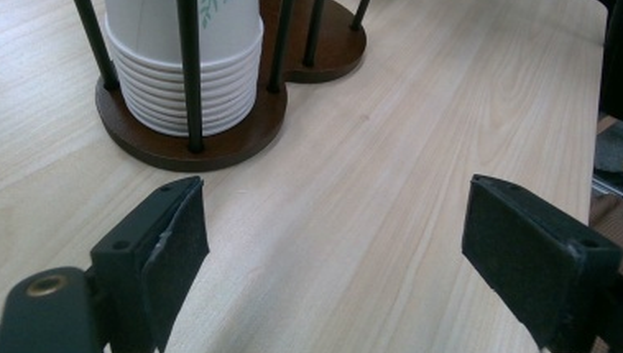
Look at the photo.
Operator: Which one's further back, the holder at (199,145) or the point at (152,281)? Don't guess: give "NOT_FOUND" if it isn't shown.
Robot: The holder at (199,145).
